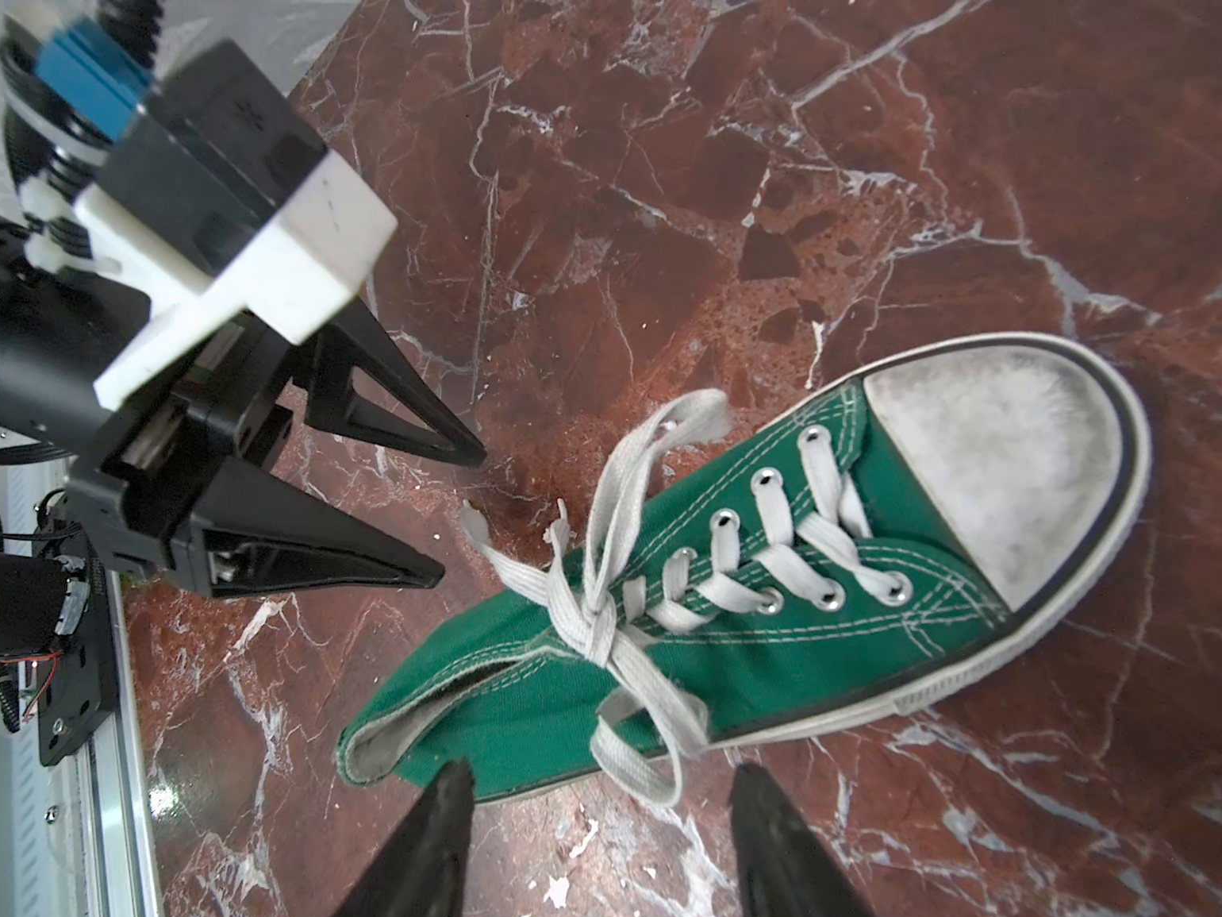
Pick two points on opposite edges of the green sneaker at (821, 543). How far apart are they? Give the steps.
Actual size: about 24.5 cm
Edges: (346, 729), (1145, 418)
Size in the image = sqrt((1145 - 346)^2 + (729 - 418)^2) = 857 px
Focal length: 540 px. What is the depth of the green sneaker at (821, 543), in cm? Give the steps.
Distance = focal length * actual size / size in the image = 540 * 24.5 / 857 = 15.4 cm
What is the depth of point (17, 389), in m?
0.155
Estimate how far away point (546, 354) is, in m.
0.271
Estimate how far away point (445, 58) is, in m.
0.380
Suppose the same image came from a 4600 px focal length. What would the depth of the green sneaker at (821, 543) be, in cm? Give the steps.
Distance = focal length * actual size / size in the image = 4600 * 24.5 / 857 = 131.5 cm
